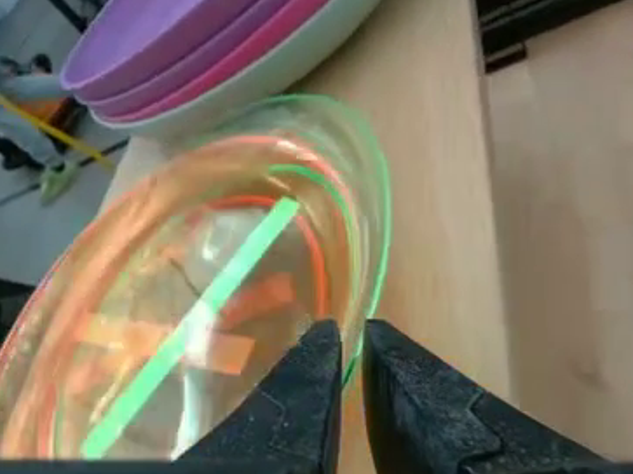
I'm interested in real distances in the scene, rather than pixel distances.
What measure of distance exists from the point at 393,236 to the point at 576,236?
0.181 m

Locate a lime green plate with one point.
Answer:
[245,269]

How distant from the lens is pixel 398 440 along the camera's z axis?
0.080 m

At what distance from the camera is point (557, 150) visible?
1.100 feet

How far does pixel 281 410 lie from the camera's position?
0.227 feet

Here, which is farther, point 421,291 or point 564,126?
point 564,126

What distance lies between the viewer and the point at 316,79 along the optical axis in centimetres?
22.7

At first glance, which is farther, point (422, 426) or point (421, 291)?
point (421, 291)

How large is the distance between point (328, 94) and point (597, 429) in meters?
0.177

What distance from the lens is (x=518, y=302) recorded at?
0.291 metres

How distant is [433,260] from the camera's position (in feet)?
0.472

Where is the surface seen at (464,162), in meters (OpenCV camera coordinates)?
(0.041, -0.021, 0.159)

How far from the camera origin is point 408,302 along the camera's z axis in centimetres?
14.0

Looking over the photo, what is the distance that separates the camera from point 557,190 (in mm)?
319

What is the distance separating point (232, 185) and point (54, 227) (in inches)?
113.05

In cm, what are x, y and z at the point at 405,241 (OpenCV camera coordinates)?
(2.4, 0.1, 15.2)

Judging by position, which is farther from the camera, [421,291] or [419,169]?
[419,169]

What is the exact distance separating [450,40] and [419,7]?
0.105 feet
